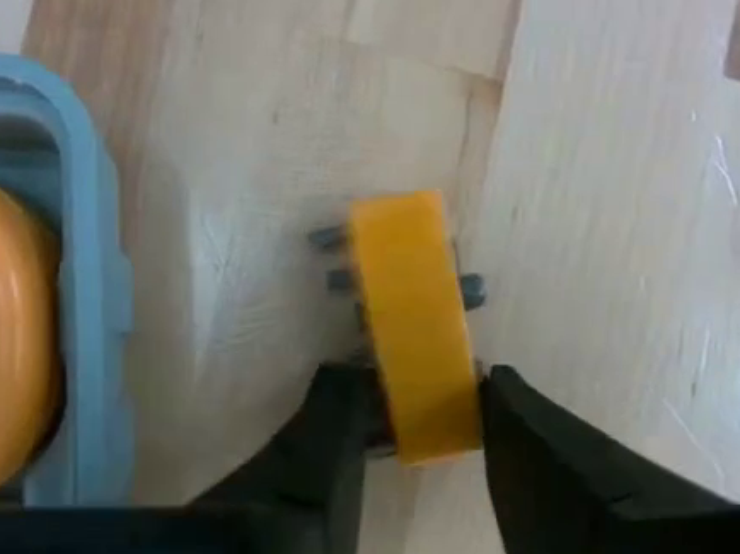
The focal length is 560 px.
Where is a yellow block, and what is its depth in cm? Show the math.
Location: (404, 265)
Edge pixels: (390, 197), (443, 456)
Size in pixels = sqrt((443 - 390)^2 + (456 - 197)^2) = 264 px
Real size: about 4.7 cm
Distance = focal length * real size / size in pixels = 560 * 4.7 / 264 = 10.0 cm
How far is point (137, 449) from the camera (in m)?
0.104
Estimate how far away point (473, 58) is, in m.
0.112
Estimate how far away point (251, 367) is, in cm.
10.7
